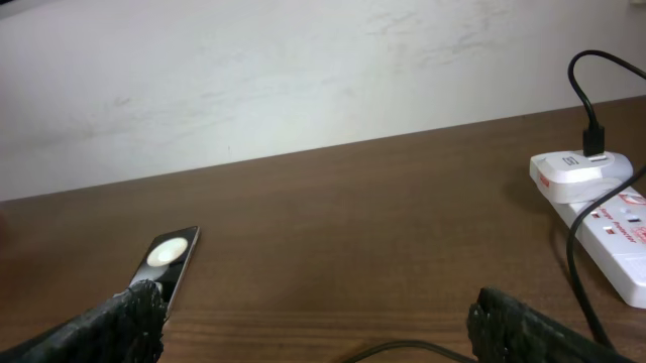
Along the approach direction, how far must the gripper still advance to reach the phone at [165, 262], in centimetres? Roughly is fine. ~27 cm
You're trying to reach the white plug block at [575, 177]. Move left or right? right
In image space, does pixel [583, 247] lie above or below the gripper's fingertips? above
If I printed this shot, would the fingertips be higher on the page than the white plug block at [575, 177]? nope
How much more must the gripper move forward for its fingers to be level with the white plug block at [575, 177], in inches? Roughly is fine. ~8 in
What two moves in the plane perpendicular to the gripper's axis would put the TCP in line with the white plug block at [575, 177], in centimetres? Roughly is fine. right by 24 cm, then down by 5 cm
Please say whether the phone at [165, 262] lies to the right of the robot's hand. nope
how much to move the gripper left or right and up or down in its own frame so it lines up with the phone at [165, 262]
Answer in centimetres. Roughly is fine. left by 20 cm, then down by 20 cm
